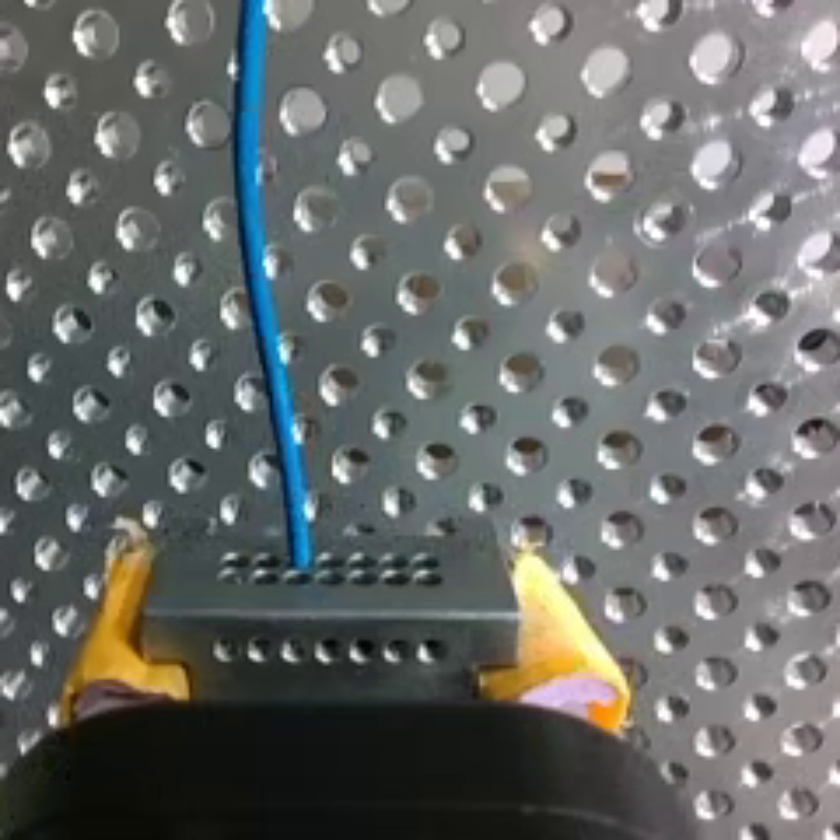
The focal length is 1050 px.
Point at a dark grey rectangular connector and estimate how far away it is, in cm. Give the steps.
Location: (383, 624)
Opposite edges: (145, 610), (516, 610)
Size in the image = 516 - 145 = 371 px
Real size ~ 4.0 cm
Depth = focal length * real size / size in the image = 1050 * 4.0 / 371 = 11.3 cm
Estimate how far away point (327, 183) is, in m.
0.220
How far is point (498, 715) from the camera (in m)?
0.084
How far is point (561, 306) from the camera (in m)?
0.223
